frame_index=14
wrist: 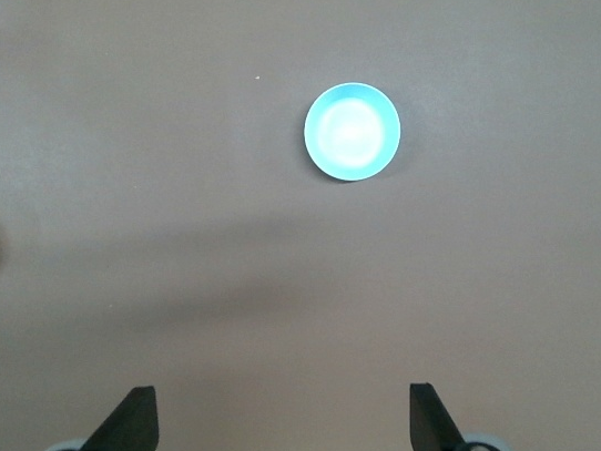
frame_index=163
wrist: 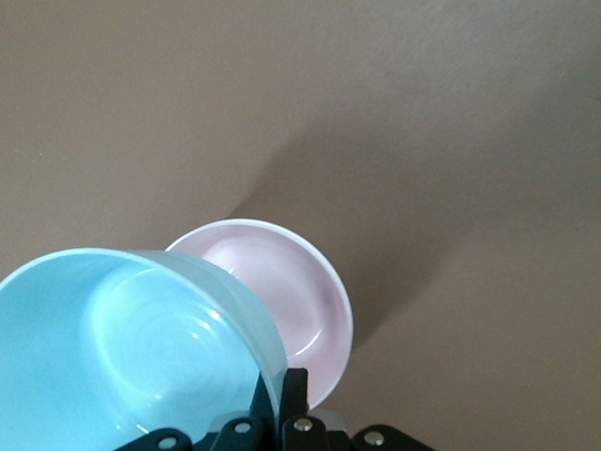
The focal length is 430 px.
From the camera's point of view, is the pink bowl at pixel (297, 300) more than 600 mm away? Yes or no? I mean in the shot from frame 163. no
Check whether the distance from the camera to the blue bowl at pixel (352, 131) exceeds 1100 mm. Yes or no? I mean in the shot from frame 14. no
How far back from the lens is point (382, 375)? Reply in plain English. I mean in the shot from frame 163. Point (382, 375) sits about 269 mm away.
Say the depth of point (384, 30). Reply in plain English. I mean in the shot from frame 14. 556 mm, roughly.
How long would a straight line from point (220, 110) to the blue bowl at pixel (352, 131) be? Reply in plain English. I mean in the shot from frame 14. Best guess: 178 mm.
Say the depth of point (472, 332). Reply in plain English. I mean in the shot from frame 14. Around 607 mm.
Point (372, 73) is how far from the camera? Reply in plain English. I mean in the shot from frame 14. 564 mm, roughly.
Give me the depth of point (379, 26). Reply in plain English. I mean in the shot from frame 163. 241 mm from the camera.
